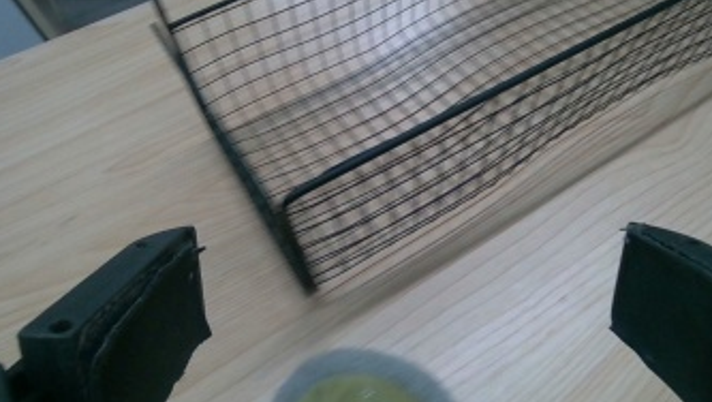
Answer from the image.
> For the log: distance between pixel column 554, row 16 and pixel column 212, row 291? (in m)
0.305 m
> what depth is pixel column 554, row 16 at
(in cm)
34.4 cm
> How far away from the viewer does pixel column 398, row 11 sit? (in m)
0.368 m
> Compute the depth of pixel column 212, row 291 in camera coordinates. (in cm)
24.0 cm
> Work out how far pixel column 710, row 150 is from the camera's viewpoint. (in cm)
25.8 cm
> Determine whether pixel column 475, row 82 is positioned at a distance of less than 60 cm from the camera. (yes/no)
Yes
